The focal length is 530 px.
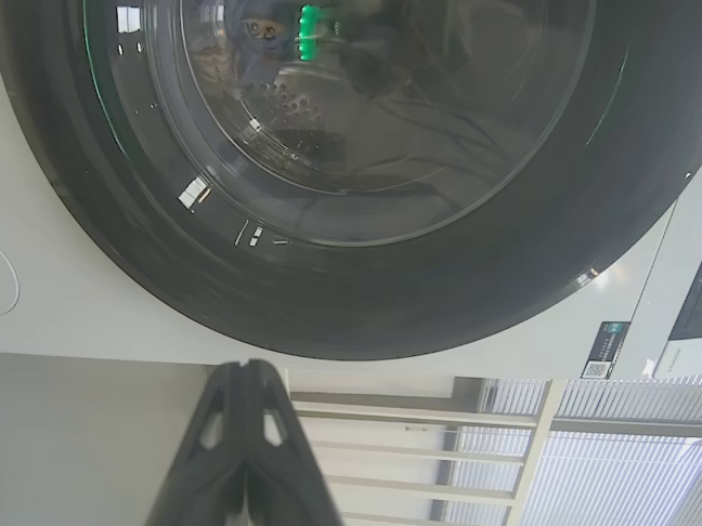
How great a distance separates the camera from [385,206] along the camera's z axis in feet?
1.379

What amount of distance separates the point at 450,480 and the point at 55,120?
5.694 feet

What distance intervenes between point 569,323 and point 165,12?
0.402m

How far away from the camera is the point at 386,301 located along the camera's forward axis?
0.416 m

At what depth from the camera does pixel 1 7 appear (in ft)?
1.012

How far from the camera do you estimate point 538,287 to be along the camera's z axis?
408 millimetres

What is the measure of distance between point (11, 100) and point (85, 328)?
0.232 m

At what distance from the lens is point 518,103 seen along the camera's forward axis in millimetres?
385

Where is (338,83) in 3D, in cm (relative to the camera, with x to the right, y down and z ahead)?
(-1.0, -13.6, 41.4)

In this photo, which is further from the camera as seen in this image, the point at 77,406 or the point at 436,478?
the point at 436,478

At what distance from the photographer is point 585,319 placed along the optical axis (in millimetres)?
469

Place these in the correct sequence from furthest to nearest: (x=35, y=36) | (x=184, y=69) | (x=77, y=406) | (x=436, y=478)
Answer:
(x=436, y=478), (x=77, y=406), (x=184, y=69), (x=35, y=36)

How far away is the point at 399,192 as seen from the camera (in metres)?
0.420

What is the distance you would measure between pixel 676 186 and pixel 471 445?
4.860ft

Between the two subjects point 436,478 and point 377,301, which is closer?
point 377,301

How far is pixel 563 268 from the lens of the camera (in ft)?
1.316

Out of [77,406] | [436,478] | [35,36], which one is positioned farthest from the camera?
[436,478]

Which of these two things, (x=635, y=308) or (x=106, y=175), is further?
(x=635, y=308)

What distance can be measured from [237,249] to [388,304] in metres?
0.123

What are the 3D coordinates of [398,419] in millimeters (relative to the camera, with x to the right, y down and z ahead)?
(145, 494, 1688)

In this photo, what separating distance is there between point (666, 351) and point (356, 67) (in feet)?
1.159

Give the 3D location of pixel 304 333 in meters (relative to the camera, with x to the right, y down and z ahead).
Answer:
(-0.037, 0.058, 0.422)

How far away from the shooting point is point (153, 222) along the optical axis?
0.383m
